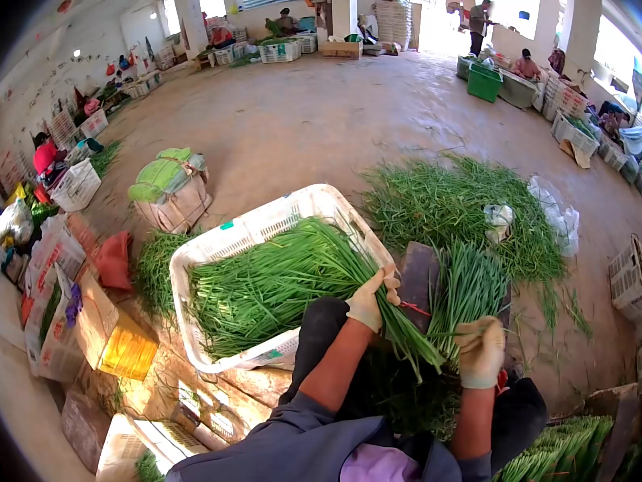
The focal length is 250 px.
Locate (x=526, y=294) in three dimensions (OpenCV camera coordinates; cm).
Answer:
(102.5, 27.1, 89.5)

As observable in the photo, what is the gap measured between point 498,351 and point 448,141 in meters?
1.757

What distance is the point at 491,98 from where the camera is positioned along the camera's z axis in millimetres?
2045

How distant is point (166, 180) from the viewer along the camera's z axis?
107.1 cm

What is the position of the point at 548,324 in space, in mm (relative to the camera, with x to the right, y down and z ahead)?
(1132, 422, 777)

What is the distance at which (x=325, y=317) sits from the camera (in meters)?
0.499

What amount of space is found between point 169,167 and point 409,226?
4.217ft

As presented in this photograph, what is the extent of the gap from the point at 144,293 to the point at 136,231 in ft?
1.772

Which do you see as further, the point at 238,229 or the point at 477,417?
the point at 238,229

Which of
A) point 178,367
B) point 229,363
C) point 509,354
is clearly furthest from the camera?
point 178,367

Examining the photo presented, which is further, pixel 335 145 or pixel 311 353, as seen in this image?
pixel 335 145

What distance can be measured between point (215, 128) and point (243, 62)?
256.7 centimetres

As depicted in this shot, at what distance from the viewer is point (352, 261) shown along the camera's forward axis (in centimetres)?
53.3

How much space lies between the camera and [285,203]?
35.42 inches

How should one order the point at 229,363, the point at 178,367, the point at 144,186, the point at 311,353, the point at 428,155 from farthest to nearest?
the point at 428,155 → the point at 144,186 → the point at 178,367 → the point at 229,363 → the point at 311,353

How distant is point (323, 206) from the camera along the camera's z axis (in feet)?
3.204

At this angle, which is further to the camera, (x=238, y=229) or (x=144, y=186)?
(x=144, y=186)

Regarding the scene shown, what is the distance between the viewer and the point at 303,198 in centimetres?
90.6

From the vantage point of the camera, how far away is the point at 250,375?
82.2cm

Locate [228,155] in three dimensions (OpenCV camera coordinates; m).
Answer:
(-0.695, -0.636, 1.665)

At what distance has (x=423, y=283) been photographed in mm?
745

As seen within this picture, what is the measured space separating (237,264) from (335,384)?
2.020 ft

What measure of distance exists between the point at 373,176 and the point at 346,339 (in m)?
1.135
